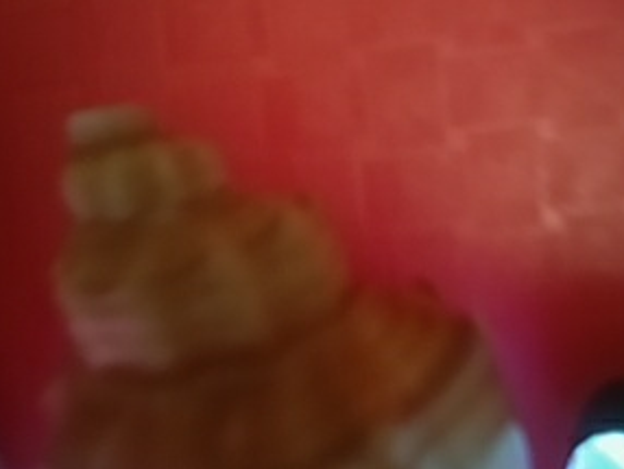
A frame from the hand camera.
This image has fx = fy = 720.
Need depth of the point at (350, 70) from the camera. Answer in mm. 78 mm
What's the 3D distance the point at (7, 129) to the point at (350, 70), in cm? 3.9 cm
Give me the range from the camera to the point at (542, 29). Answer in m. 0.077 m
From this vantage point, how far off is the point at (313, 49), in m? 0.078 m
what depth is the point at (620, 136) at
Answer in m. 0.078 m
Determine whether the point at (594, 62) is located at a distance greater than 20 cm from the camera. No
